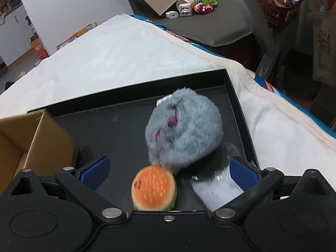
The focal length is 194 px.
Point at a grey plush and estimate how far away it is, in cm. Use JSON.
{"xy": [185, 133], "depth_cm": 19.1}
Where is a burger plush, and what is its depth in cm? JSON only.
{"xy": [153, 187], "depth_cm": 19.8}
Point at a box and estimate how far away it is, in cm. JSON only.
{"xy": [18, 144], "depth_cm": 26.7}
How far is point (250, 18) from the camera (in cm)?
41.4
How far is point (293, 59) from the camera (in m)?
0.600
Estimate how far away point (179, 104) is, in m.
0.195
